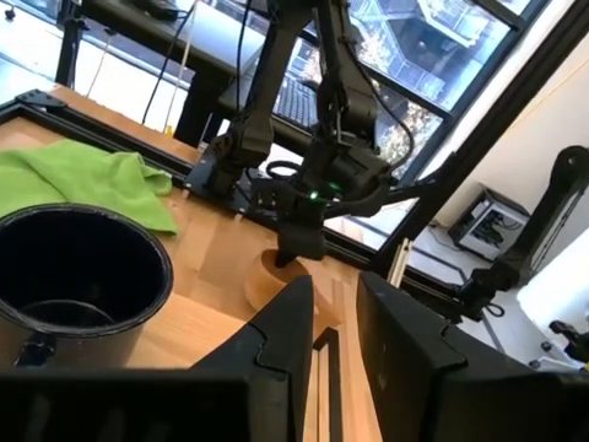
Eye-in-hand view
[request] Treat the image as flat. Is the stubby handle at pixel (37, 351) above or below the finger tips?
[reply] below
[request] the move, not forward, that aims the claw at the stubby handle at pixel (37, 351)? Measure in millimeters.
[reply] 139 mm to the left / 71 mm down
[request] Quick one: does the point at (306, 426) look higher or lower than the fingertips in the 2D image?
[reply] lower
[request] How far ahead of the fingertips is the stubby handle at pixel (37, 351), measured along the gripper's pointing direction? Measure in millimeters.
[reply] 66 mm
